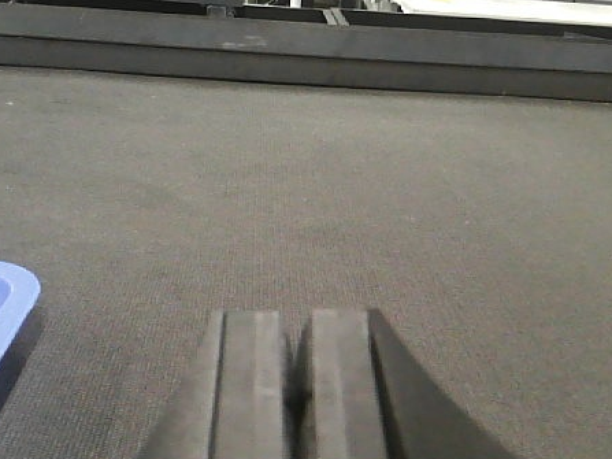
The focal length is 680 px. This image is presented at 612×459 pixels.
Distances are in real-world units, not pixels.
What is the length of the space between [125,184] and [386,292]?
255 mm

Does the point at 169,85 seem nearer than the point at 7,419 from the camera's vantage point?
No

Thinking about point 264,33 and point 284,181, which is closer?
point 284,181

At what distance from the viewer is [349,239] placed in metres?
0.512

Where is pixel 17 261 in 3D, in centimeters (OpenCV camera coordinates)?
(-18.8, 2.0, 44.2)

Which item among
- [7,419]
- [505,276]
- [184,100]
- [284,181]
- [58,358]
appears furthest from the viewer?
[184,100]

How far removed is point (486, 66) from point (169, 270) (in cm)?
60.4

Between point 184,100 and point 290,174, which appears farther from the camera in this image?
point 184,100

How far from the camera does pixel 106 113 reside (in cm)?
76.2

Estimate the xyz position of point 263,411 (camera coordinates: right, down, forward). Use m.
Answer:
(-0.005, 0.023, 0.088)

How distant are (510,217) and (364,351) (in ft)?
1.632

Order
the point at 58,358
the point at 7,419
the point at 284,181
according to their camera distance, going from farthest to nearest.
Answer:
the point at 284,181
the point at 58,358
the point at 7,419

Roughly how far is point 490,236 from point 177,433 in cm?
47.6

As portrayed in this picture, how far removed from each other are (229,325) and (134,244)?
38.7 centimetres

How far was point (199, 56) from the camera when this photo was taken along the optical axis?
2.865ft

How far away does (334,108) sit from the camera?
84.3 centimetres

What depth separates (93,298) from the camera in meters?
0.409

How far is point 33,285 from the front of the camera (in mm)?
364

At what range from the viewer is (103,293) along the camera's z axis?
1.357ft

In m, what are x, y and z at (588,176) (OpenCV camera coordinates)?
(0.276, -0.053, 0.671)

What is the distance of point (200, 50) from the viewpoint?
0.867 meters

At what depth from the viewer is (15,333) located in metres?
0.327

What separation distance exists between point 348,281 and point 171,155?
267 millimetres
